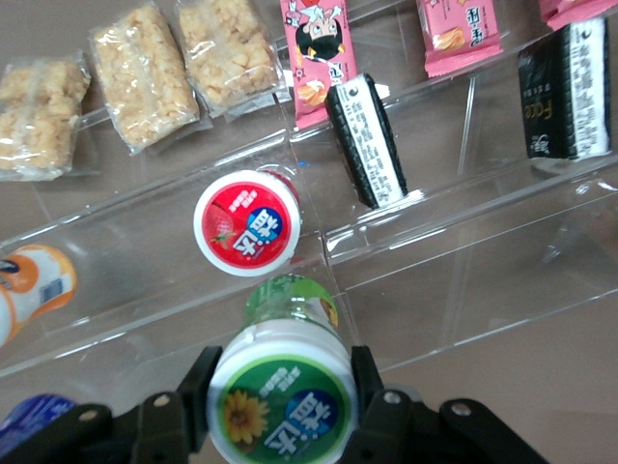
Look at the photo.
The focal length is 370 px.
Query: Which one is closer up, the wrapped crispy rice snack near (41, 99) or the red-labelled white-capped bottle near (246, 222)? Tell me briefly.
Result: Closer: the red-labelled white-capped bottle
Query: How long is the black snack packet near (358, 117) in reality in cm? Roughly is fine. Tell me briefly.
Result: Probably 7 centimeters.
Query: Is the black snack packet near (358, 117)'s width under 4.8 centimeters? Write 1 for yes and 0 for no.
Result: 1
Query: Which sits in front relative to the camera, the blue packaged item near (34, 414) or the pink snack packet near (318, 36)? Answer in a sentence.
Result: Pretty sure it's the blue packaged item.
